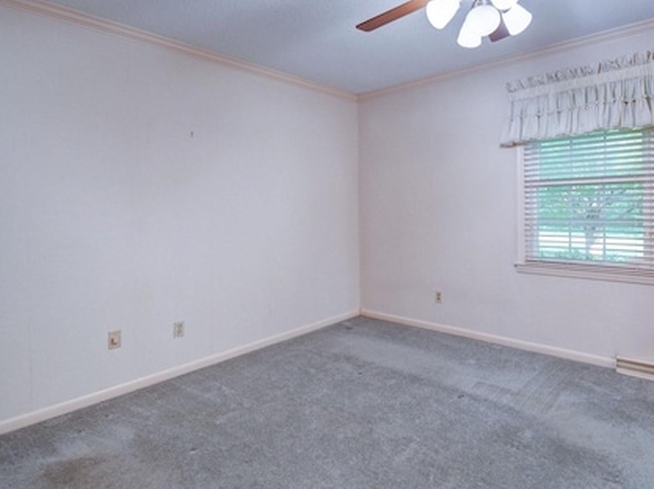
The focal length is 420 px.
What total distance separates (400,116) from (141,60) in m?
2.26

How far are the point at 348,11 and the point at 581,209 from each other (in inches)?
86.6

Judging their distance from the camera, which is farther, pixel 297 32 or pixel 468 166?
pixel 468 166

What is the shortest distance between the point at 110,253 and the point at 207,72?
150 centimetres

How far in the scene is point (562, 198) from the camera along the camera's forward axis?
3.03 m

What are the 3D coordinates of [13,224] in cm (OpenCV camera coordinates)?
(-171, -13, 258)

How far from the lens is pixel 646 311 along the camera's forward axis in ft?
8.75

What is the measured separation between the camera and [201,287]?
11.1 feet

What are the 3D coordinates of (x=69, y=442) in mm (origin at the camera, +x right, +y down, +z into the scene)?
(-1304, 1014, 2475)

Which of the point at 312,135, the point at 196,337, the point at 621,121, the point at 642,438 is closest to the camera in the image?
the point at 642,438

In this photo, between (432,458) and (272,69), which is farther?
(272,69)

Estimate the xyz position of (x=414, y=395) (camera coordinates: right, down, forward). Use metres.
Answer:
(0.58, 0.95, 2.69)

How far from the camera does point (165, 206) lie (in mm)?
3144

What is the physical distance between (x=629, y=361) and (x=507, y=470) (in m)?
1.55

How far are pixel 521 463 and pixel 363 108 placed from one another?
3.53 metres

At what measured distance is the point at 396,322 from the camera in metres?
4.27

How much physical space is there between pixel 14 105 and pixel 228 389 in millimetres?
2095

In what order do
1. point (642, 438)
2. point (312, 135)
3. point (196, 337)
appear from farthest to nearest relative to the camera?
point (312, 135) → point (196, 337) → point (642, 438)

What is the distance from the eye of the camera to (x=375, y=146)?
4.30 metres

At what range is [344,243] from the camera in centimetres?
444

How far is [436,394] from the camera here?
269 cm

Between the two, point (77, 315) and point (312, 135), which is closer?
point (77, 315)

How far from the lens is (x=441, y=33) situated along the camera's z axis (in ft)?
9.03
